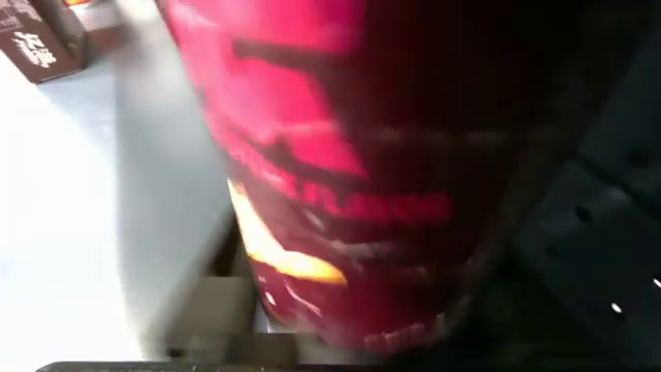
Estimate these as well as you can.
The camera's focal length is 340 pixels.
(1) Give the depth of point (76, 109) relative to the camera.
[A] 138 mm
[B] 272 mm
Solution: B
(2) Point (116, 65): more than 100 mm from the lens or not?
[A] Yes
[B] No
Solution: A
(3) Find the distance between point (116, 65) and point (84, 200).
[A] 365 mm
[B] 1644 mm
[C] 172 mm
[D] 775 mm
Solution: C
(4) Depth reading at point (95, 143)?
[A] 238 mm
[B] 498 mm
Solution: A
